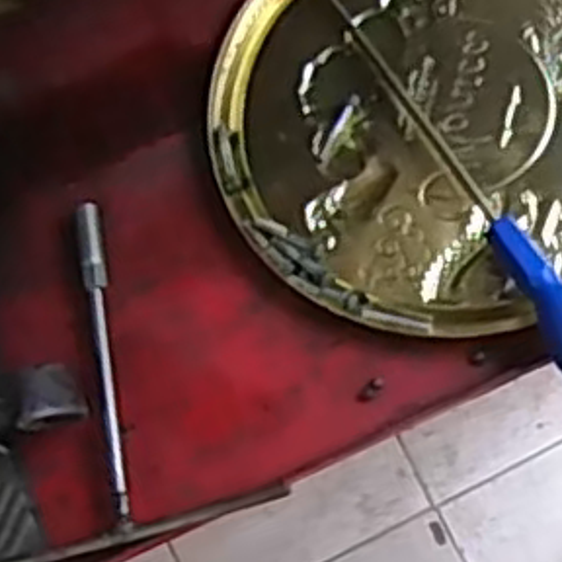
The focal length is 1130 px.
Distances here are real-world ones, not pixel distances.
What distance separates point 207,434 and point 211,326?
0.193 feet

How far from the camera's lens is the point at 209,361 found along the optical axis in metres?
0.599

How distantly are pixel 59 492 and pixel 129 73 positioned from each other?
0.244m

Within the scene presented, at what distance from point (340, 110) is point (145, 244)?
0.130 m

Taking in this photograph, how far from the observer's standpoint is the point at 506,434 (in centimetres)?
88.6

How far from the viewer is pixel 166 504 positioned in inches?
22.27

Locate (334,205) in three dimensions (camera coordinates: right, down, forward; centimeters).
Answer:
(2.9, -4.0, 60.9)

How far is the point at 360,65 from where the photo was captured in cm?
63.8

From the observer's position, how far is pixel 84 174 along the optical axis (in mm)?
642

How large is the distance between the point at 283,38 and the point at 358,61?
0.047 meters

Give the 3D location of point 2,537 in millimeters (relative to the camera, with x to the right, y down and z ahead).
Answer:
(-141, 130, 578)

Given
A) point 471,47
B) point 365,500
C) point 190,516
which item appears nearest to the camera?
point 190,516

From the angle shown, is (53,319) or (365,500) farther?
(365,500)

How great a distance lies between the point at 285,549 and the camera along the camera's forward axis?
879 mm

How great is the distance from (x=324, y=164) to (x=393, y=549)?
374 millimetres

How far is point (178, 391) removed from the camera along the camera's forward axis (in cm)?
59.4

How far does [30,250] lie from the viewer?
2.075 ft

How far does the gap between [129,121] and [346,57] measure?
12.8cm

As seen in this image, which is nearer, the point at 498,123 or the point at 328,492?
the point at 498,123

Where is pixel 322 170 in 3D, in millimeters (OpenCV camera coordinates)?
(23, -60, 619)

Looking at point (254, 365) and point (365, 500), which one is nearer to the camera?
point (254, 365)

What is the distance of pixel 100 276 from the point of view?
0.616 metres

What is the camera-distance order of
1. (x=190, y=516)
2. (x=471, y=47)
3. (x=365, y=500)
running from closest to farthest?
(x=190, y=516)
(x=471, y=47)
(x=365, y=500)
